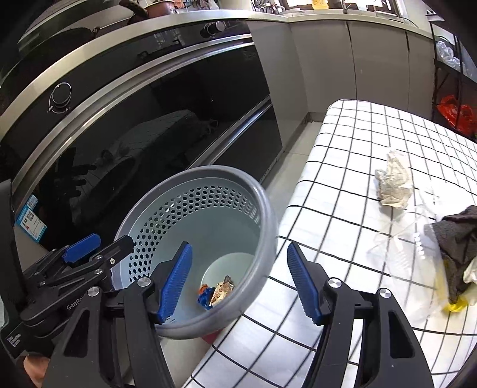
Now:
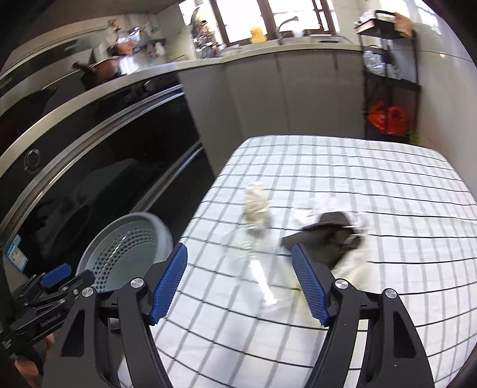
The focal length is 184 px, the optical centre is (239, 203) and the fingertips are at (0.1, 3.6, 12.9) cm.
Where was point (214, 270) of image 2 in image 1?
[348, 258]
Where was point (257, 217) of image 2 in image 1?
[401, 193]
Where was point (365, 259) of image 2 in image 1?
out of view
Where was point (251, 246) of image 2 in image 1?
[389, 230]
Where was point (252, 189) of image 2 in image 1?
[396, 158]
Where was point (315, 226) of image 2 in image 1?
[464, 218]
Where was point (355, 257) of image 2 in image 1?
out of view
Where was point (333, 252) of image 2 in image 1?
[473, 252]
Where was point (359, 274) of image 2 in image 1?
out of view
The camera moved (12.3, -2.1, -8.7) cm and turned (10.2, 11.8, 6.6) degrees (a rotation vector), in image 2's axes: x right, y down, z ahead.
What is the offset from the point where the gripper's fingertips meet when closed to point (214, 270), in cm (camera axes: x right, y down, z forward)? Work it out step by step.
In image 1: (348, 258)
Lens distortion: too large to triangulate
Depth ~ 25.2 cm
Right of the camera ~ -3.7 cm
Down from the camera ~ 9.6 cm
Offset = (right, down, depth) - fingertips = (-3.7, 9.6, 25.2) - (0.1, 3.6, 12.9) = (-3.8, 6.0, 12.3) cm
If I closed now, would that point be between the fingertips? no
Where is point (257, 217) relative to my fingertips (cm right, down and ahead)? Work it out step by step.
In image 1: (401, 193)
Lens distortion: too large to triangulate
Depth ~ 27.0 cm
Right of the camera = (x - centre x) * depth / focal length = (257 - 239) * 27.0 / 184 = 2.6 cm
Down from the camera = (y - centre y) * depth / focal length = (217 - 203) * 27.0 / 184 = 2.1 cm
Offset = (right, down, depth) - fingertips = (2.6, 2.1, 27.0) - (0.1, 3.6, 12.9) = (2.5, -1.5, 14.1) cm
If I closed now, would that point be between the fingertips? no
